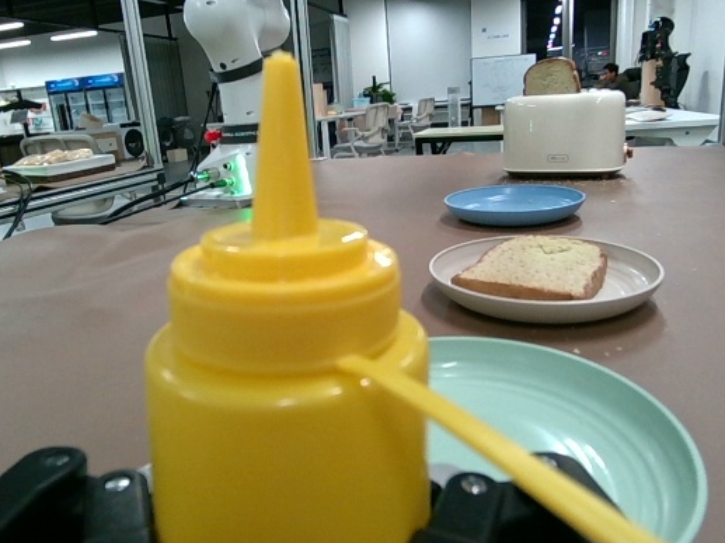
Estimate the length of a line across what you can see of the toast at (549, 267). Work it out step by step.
Actual size ≈ 11.9 cm
Opposite edges: (470, 267), (606, 267)
Size in the image = 606 − 470 = 136 px
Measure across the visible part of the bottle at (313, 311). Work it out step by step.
Actual size ≈ 3.8 cm
Opposite edges: (171, 313), (401, 310)
Size in the image = √((401 − 171)² + (313 − 310)²) = 230 px
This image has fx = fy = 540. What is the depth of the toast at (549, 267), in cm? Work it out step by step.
Depth = focal length × actual size / size in the image = 540 × 11.9 / 136 = 47.2 cm
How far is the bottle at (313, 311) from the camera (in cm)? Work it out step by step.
Depth = focal length × actual size / size in the image = 540 × 3.8 / 230 = 8.9 cm
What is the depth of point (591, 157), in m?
1.036
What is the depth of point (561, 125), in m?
1.047
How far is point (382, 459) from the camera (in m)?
0.086
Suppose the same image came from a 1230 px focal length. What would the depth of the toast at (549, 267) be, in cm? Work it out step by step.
Depth = focal length × actual size / size in the image = 1230 × 11.9 / 136 = 107.6 cm
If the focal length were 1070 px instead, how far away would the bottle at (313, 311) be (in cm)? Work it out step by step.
Depth = focal length × actual size / size in the image = 1070 × 3.8 / 230 = 17.7 cm
